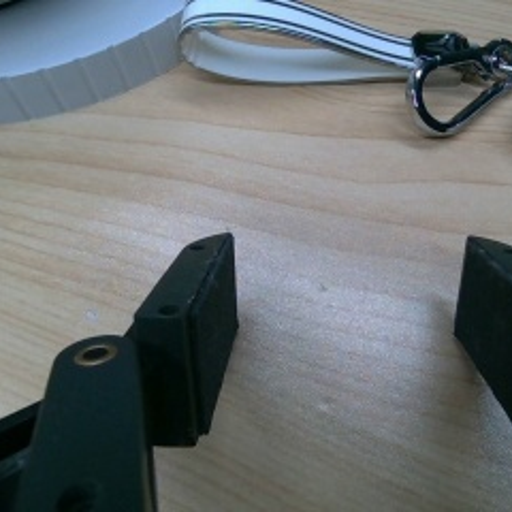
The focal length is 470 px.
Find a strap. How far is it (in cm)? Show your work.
Pixel: (359, 54)
Opposite edges: (180, 41), (408, 41)
Size in the image = 408 − 180 = 228 px
Physical size ≈ 7.1 cm
Depth = focal length × physical size ÷ size in the image = 470 × 7.1 ÷ 228 = 14.6 cm
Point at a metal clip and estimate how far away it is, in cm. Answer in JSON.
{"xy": [442, 48], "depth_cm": 14.4}
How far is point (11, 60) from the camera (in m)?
0.132
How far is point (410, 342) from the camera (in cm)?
10.7
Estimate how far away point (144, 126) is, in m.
0.139
